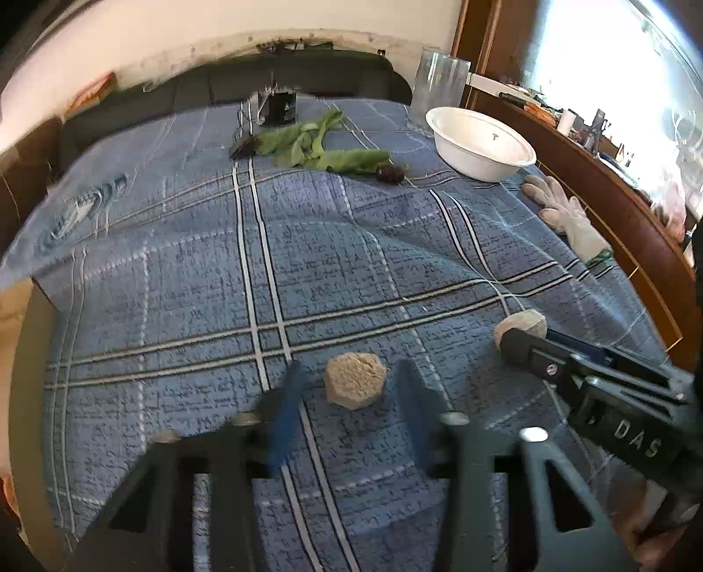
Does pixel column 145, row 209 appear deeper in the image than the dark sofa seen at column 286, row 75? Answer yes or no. No.
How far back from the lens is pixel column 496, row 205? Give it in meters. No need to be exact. 0.25 metres.
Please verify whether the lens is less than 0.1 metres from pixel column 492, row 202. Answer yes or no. No.
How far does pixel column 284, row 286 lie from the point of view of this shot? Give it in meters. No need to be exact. 0.15 metres.
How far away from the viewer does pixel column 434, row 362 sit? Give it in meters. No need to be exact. 0.14 metres.
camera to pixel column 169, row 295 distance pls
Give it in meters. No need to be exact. 0.14 metres.
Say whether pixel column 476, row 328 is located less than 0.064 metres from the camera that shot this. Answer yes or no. No.
